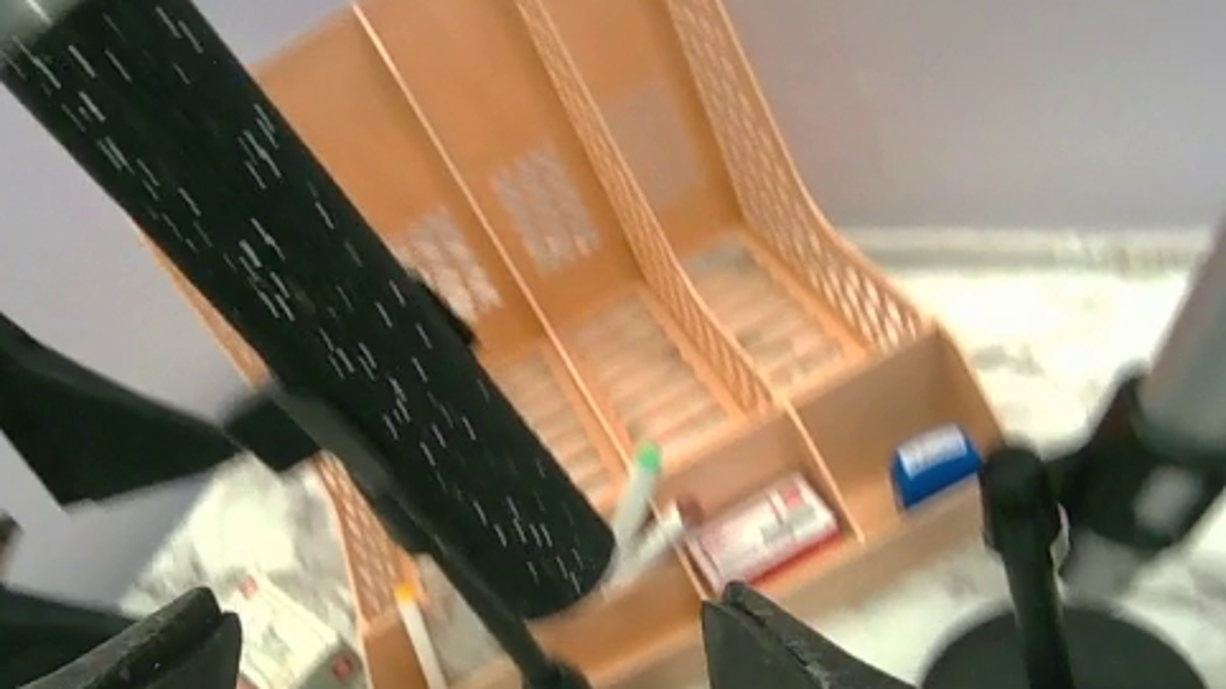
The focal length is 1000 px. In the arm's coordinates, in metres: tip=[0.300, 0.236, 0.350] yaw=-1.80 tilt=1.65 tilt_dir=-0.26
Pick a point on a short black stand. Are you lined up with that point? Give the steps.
Short black stand: pixel (1077, 680)
Going straight down, the gripper lands: below the image
Gap right in the image ≈ 0.124 m
Gap up in the image ≈ 0.143 m
Image right, in the arm's axes = (cos(yaw), sin(yaw)) = (cos(-1.80), sin(-1.80)) = (-0.227, -0.974)
Image up, in the arm's axes = (-sin(yaw), cos(yaw)) = (0.974, -0.227)
Move = gap right × image right + gap up × image up = 0.124 × (-0.227, -0.974) + 0.143 × (0.974, -0.227) = (0.111, -0.153) m
Goal = tip + move = (0.300, 0.236) + (0.111, -0.153) = (0.411, 0.083) m
Length of the move = √(0.111² + (-0.153)²) = 0.189 m
Lined up (within 0.02 m)? 0.189 ≥ 0.02, so no
